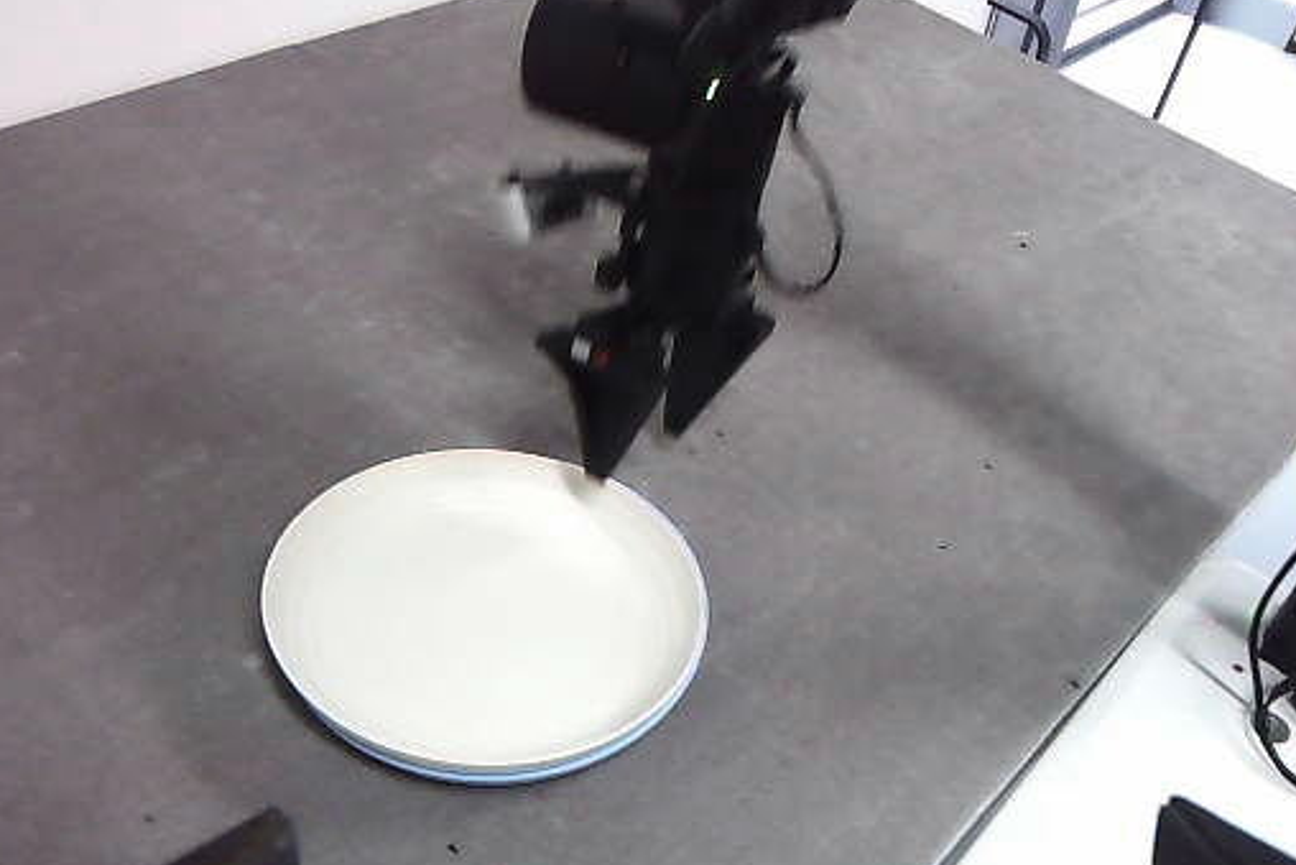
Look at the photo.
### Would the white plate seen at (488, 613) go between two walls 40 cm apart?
Yes.

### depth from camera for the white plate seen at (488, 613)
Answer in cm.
~57.5 cm.

